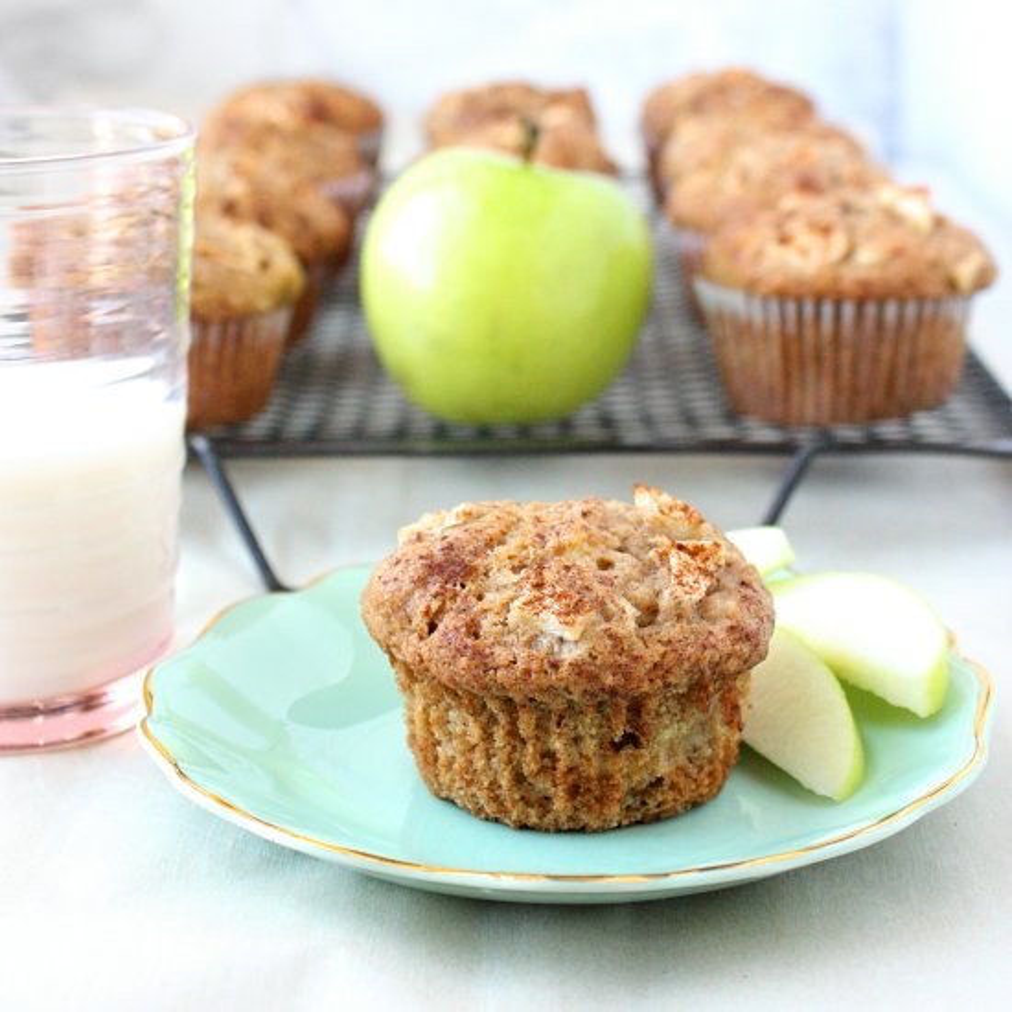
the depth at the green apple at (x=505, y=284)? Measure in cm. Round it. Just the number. 74
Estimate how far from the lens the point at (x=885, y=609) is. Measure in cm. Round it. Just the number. 55
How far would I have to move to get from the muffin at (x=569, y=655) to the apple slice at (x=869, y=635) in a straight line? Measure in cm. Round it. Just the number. 8
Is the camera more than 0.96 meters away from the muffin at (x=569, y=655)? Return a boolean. false
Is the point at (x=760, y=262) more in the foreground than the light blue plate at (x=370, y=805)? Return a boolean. false
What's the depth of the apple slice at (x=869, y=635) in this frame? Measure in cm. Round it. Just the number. 55
